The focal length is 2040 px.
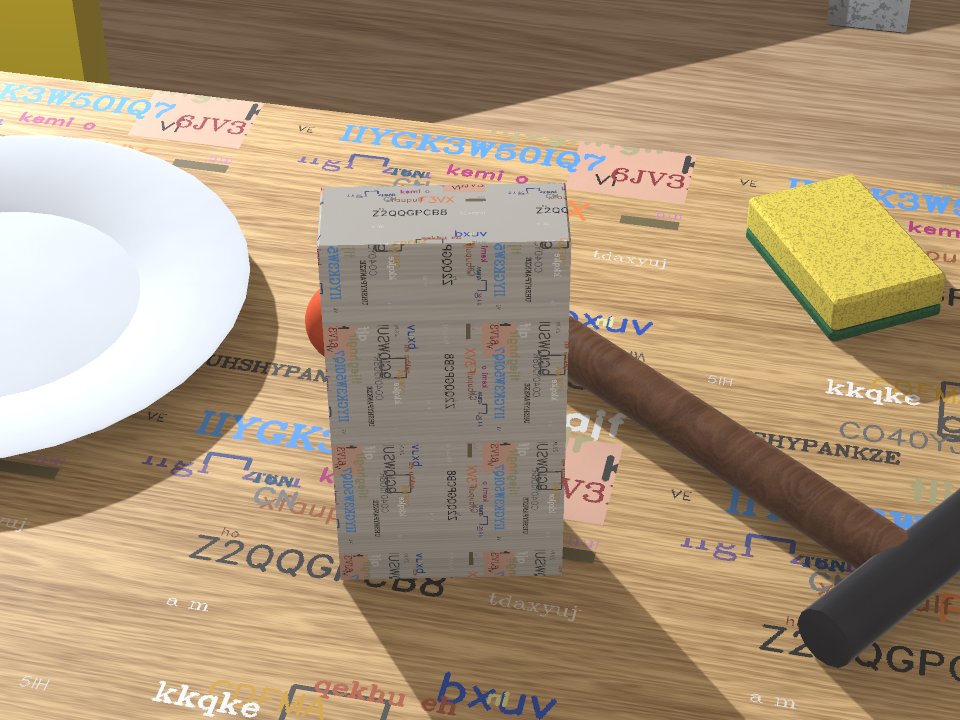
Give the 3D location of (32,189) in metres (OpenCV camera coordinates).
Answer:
(-0.231, -0.088, 1.054)

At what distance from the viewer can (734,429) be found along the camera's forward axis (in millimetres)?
883

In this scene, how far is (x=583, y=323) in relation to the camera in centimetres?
98.0

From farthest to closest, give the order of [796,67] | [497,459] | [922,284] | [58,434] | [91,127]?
1. [796,67]
2. [91,127]
3. [922,284]
4. [58,434]
5. [497,459]

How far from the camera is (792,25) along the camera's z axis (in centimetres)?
293.0

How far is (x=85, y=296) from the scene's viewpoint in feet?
3.255

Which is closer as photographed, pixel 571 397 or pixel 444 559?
pixel 444 559

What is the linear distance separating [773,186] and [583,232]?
0.108m

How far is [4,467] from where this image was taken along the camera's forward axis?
90.5 cm

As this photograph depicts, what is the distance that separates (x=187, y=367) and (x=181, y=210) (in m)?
0.127

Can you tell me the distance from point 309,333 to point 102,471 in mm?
115

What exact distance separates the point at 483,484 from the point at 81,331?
0.254m

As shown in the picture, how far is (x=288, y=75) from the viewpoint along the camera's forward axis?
283.5 centimetres

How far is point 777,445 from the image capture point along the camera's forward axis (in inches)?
35.94

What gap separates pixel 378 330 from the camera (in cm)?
76.5

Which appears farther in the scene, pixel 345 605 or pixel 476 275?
pixel 345 605

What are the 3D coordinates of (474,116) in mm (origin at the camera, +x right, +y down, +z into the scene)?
(-7, -328, 2753)
